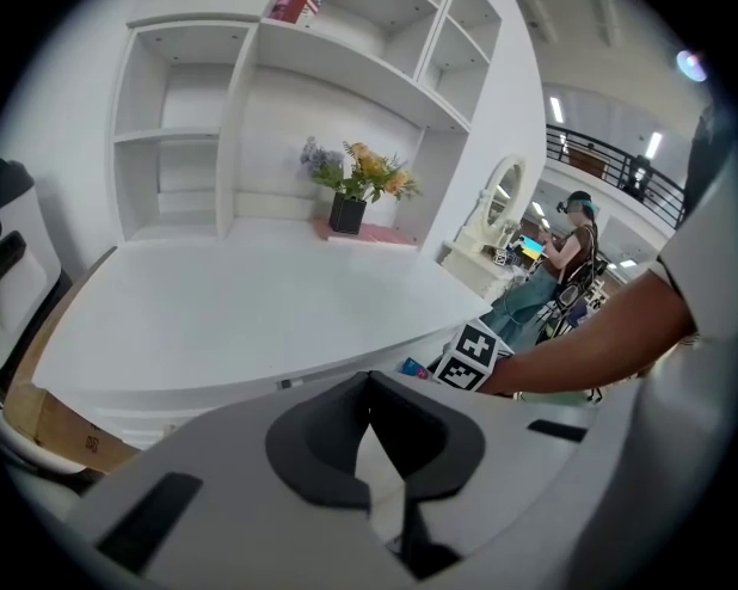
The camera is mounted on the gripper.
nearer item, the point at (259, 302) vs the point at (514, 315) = the point at (259, 302)
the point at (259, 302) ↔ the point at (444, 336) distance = 50 centimeters
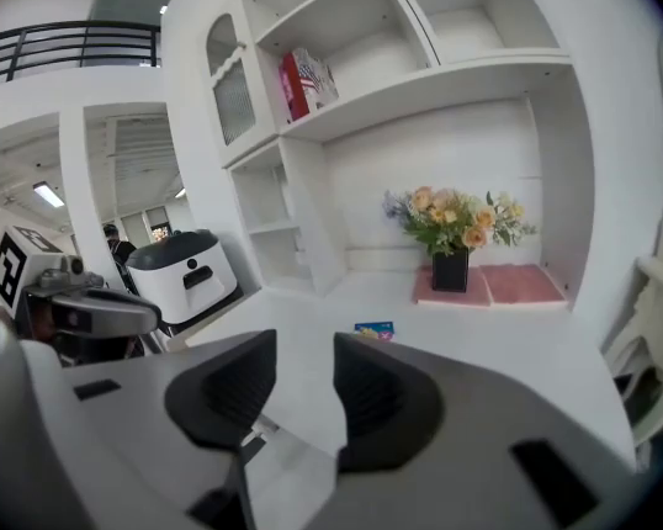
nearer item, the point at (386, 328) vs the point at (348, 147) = the point at (386, 328)
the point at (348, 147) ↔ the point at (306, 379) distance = 69 centimeters
